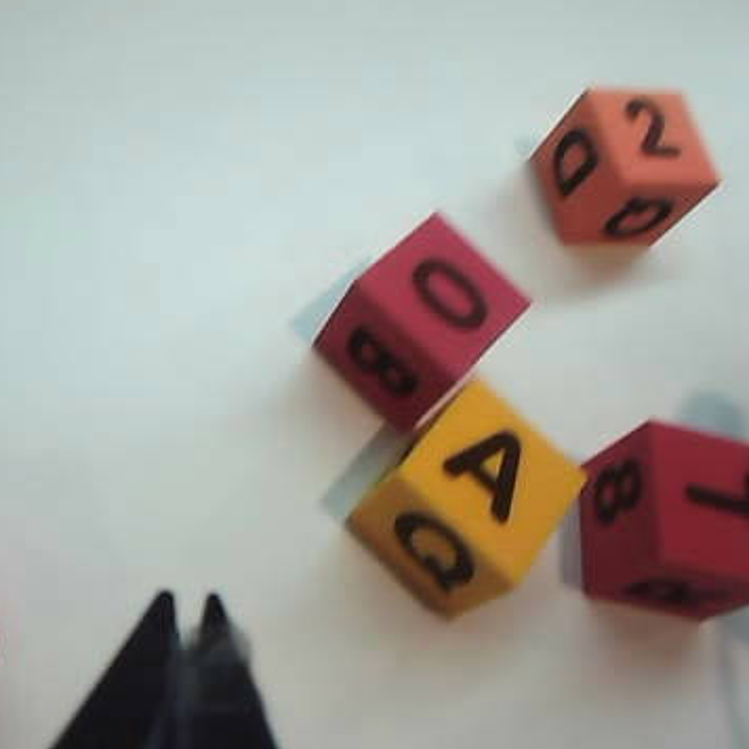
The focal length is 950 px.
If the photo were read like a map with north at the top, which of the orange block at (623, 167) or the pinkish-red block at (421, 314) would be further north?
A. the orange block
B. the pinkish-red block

A

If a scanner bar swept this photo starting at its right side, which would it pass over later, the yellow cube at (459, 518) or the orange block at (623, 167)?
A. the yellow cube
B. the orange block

A

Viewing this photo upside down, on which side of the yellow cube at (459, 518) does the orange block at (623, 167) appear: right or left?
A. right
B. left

B

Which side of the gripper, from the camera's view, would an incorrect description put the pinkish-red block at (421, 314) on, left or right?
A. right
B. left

B

